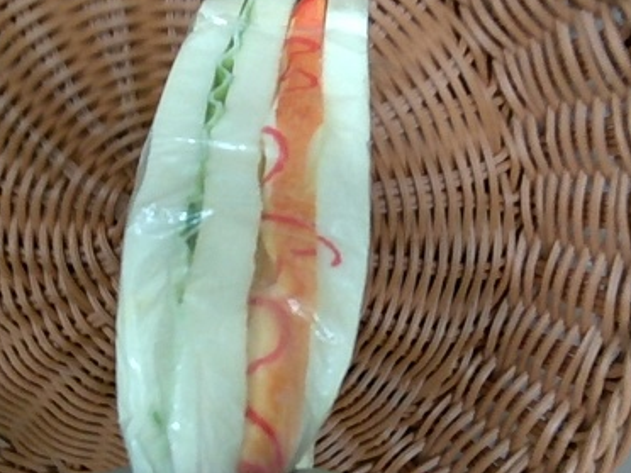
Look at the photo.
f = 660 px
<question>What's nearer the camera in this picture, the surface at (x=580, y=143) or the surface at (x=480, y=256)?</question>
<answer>The surface at (x=580, y=143)</answer>
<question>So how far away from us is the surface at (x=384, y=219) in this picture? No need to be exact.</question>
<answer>22 centimetres</answer>
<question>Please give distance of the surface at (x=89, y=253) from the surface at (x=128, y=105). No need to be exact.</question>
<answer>5 centimetres</answer>
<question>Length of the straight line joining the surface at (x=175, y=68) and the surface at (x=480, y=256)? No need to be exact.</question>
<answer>12 centimetres</answer>
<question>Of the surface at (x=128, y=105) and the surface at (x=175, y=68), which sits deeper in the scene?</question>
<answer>The surface at (x=128, y=105)</answer>
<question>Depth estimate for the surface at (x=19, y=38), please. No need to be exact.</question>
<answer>20 centimetres</answer>
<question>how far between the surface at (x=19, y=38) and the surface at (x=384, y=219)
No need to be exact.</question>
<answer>13 centimetres</answer>
